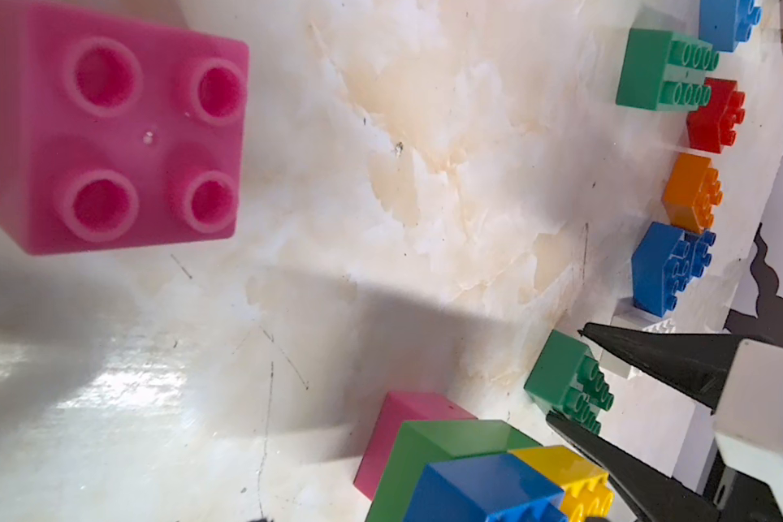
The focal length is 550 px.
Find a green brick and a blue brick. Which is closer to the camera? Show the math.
Green brick: pixel (569, 389), depth ≈ 25.0 cm
Blue brick: pixel (482, 520), depth ≈ 11.8 cm
Depths: 11.8 < 25.0
Answer: blue brick
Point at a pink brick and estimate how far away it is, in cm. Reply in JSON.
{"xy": [114, 97], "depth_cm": 7.1}
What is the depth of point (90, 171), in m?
0.070
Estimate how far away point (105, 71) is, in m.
0.071
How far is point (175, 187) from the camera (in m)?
0.080
